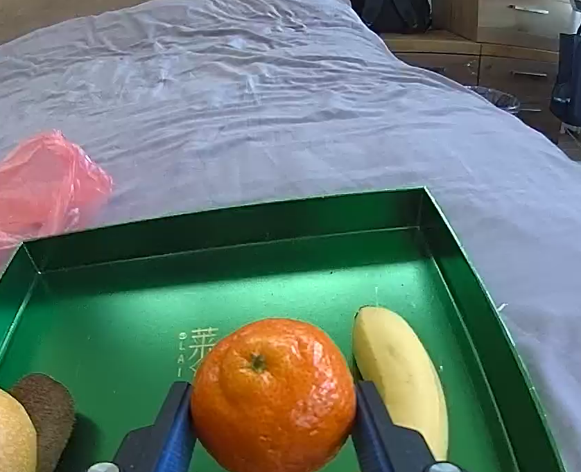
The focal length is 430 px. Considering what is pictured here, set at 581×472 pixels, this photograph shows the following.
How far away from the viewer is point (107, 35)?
3.642 ft

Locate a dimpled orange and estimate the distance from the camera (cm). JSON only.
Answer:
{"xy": [273, 401], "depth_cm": 9.2}

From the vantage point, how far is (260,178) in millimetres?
359

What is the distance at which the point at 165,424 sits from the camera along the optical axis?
0.291ft

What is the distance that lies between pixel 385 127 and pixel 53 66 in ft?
3.44

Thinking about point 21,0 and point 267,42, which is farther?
point 21,0

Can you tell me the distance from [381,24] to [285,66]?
923mm

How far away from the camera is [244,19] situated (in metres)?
1.07

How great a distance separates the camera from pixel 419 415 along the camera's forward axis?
0.487ft

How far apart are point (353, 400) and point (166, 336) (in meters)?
0.16

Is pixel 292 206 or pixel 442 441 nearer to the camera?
pixel 442 441

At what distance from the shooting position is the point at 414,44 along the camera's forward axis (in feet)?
4.37

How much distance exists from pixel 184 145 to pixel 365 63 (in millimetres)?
414

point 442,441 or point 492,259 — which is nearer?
point 442,441

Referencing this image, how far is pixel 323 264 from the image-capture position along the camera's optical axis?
26.7 cm

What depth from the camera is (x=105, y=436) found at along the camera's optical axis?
179 mm

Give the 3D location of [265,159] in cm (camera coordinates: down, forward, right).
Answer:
(-7.1, 38.8, -2.2)

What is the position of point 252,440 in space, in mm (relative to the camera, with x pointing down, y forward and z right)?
(47, 90, -9)
